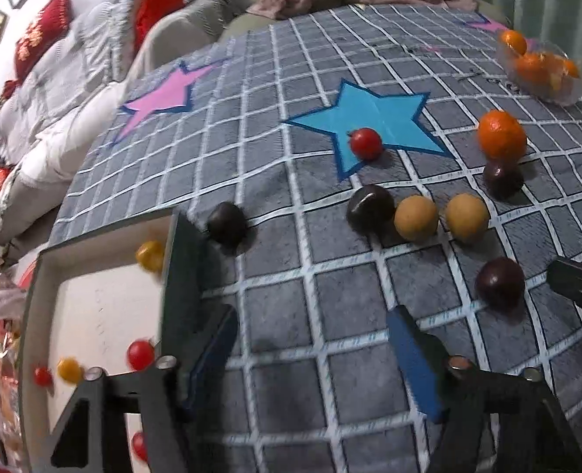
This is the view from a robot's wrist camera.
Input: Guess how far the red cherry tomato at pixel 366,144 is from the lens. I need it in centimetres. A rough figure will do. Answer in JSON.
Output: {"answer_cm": 16}
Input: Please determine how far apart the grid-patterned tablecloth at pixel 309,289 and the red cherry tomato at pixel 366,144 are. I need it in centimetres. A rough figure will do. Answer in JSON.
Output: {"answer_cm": 10}
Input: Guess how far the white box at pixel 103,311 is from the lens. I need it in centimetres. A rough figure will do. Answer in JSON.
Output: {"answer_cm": 17}
